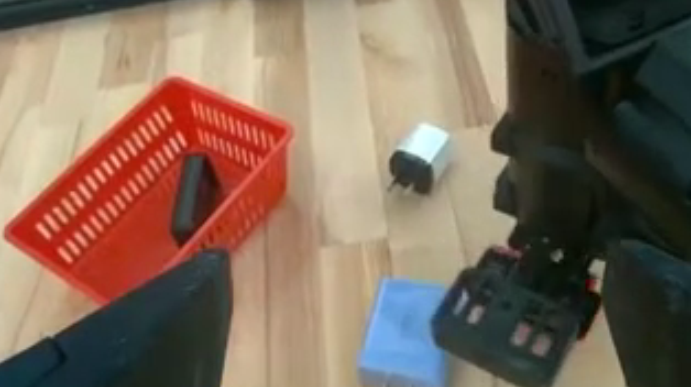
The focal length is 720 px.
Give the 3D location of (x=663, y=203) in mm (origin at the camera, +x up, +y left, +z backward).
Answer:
(-3, -92, -203)

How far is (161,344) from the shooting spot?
0.078 m

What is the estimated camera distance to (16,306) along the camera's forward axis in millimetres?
465

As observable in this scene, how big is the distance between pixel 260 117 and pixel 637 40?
28.1 centimetres

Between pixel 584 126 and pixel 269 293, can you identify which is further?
pixel 269 293

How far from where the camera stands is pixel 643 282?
93mm

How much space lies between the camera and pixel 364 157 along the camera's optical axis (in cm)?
49.3

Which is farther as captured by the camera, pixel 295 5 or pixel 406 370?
pixel 295 5

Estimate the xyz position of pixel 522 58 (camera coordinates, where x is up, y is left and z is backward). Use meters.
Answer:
(0.047, -0.061, -0.243)

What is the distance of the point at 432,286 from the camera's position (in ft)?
1.296

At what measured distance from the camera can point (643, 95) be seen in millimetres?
213

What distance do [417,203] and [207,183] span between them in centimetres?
13.8

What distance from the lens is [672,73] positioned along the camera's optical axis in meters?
0.200

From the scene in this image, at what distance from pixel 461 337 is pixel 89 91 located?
0.414m

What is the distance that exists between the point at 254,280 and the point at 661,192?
290 mm

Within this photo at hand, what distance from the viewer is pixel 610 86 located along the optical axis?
0.707 feet

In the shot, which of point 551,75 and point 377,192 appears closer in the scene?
point 551,75

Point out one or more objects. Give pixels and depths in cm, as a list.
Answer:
- light-blue block [403, 339]: 37.8 cm
